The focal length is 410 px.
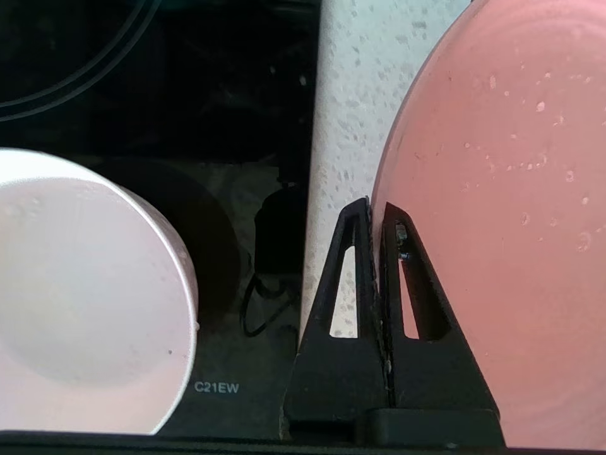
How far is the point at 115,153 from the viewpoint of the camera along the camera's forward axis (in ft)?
0.652

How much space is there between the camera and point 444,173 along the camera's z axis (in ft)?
0.513

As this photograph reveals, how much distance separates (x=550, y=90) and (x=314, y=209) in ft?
0.376

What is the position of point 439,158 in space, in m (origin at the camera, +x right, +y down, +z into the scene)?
(0.052, -0.026, 0.154)

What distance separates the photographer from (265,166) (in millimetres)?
201

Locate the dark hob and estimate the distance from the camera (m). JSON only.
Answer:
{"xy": [113, 95], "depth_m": 0.194}

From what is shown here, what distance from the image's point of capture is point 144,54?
0.629ft

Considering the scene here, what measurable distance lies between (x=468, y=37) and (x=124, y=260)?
175 mm

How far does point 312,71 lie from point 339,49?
1.6 centimetres

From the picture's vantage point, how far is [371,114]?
0.198 m

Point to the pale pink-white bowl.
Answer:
(50, 290)

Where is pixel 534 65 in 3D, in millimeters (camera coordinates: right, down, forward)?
(91, -64, 156)

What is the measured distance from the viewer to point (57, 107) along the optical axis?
0.196 m

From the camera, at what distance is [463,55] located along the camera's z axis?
0.144 m

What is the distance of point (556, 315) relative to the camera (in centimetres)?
19.0

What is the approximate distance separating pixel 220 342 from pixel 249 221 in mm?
63
